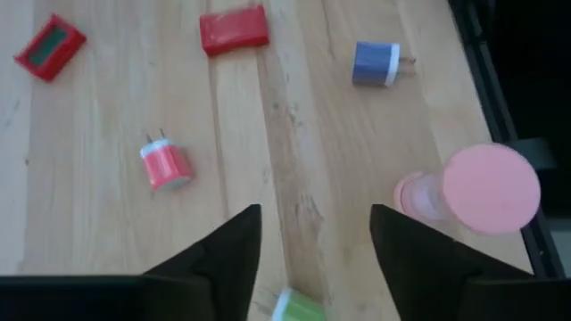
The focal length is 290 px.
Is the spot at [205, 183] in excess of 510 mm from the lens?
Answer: Nope.
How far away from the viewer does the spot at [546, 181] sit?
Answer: 225 mm from the camera.
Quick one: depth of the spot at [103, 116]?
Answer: Roughly 276 mm.
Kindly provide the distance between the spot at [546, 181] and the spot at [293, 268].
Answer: I get 211 mm.
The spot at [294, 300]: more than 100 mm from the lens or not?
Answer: Yep.
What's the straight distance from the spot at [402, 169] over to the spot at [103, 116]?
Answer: About 280 mm.
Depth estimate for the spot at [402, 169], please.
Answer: Roughly 239 mm.
